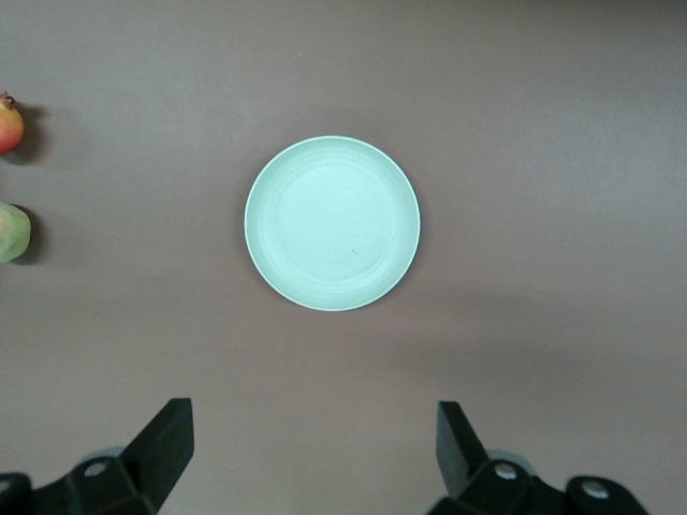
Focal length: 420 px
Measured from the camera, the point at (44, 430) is 0.615 m away.
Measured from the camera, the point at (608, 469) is 0.605 m away.
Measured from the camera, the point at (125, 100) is 0.534 m away.
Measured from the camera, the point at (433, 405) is 0.594 m away.
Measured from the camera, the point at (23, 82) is 0.531 m away.
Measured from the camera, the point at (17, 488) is 0.098 m away.
